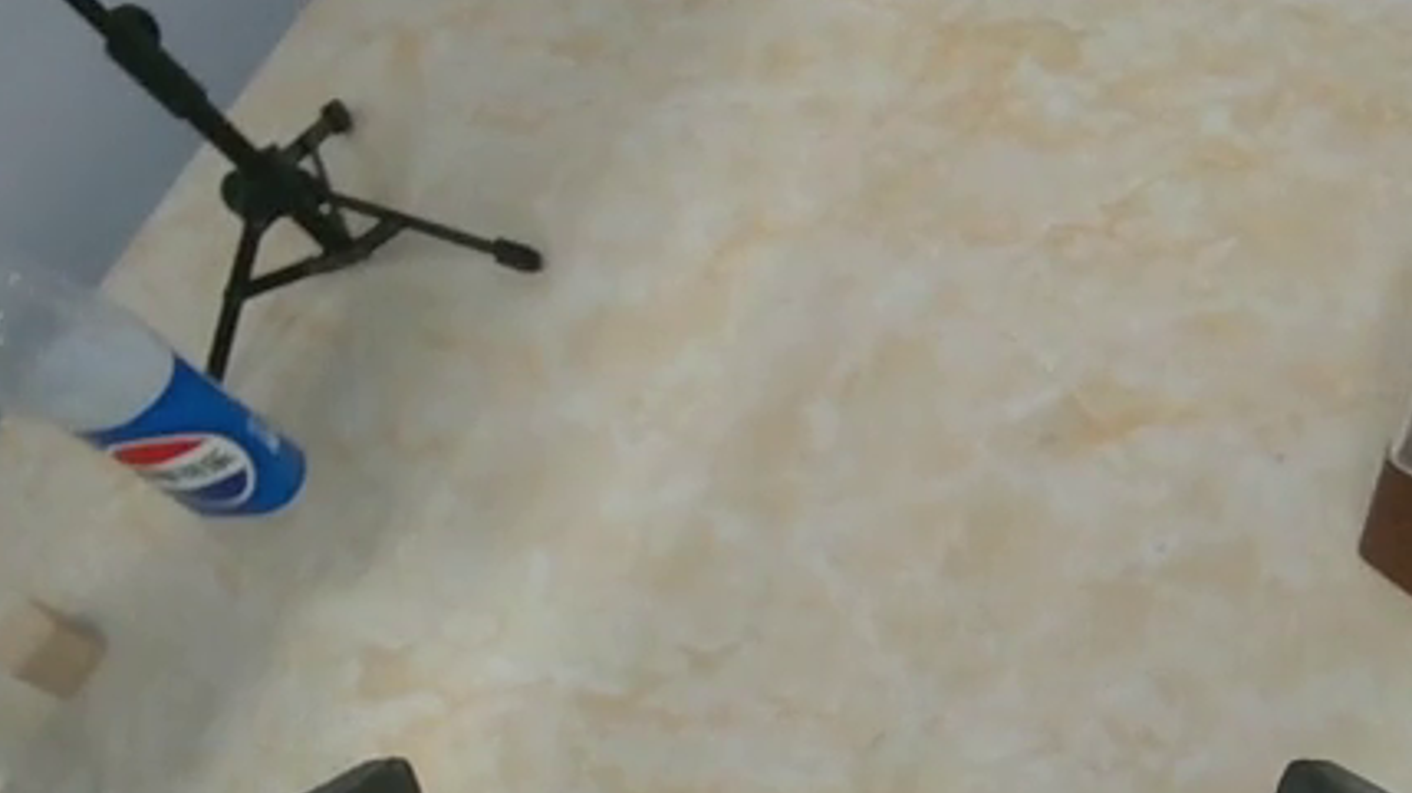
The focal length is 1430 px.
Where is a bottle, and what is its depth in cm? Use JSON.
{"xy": [57, 350], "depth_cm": 48.5}
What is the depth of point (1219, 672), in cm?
49.5
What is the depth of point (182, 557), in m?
0.668
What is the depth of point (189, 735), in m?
0.622
